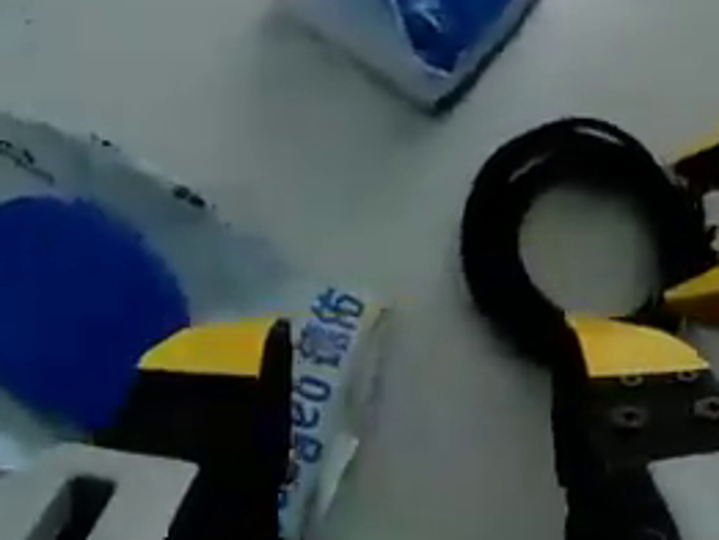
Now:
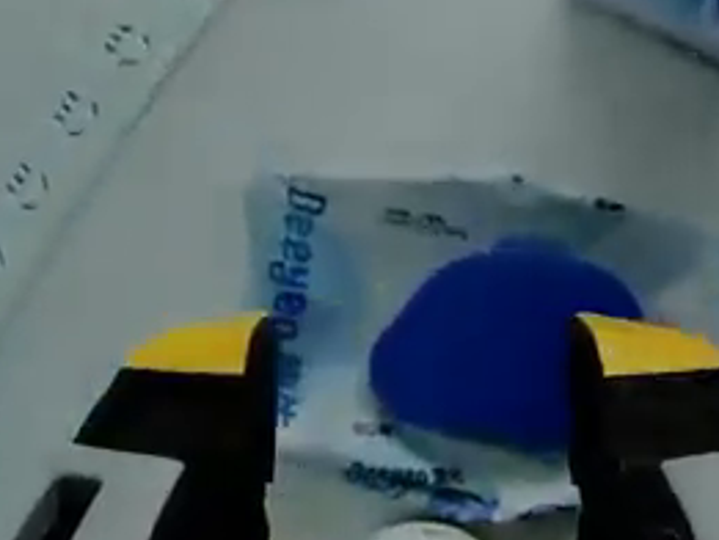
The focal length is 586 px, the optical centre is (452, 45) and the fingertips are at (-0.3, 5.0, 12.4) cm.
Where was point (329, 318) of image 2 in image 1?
out of view
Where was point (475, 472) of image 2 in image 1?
out of view
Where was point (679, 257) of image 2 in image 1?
[253, 279]
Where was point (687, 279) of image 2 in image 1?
[255, 306]
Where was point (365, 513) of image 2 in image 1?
out of view
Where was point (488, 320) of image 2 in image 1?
[34, 262]
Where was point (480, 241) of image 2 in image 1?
[62, 190]
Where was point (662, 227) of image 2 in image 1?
[242, 240]
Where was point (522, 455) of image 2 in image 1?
[33, 417]
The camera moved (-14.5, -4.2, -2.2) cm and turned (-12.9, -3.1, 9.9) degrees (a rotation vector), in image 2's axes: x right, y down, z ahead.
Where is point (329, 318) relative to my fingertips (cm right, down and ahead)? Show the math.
In image 1: out of view, so can't triangulate
Depth ≈ 20.3 cm
Right of the camera ≈ -4.7 cm
Down from the camera ≈ 10.4 cm
Offset = (right, down, depth) - fingertips = (-4.7, 10.4, 20.3) - (-0.3, 5.0, 12.4) = (-4.4, 5.4, 7.9) cm
Is that point where the fingertips would close? no
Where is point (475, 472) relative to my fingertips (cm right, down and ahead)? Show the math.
In image 1: out of view, so can't triangulate
Depth ≈ 18.3 cm
Right of the camera ≈ 0.9 cm
Down from the camera ≈ 16.6 cm
Offset = (right, down, depth) - fingertips = (0.9, 16.6, 18.3) - (-0.3, 5.0, 12.4) = (1.2, 11.6, 5.9) cm
Is that point where the fingertips would close? no
